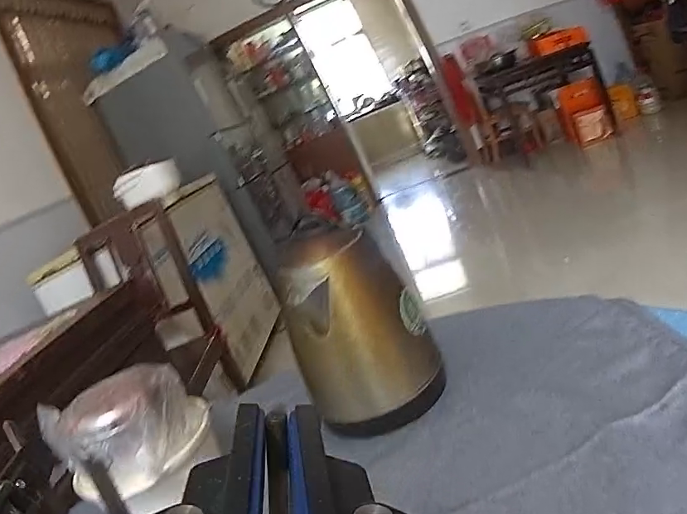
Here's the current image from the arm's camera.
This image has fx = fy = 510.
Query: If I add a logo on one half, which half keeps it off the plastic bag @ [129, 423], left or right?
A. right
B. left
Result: A.
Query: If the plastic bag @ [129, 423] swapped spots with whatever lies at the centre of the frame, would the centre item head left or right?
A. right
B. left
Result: B.
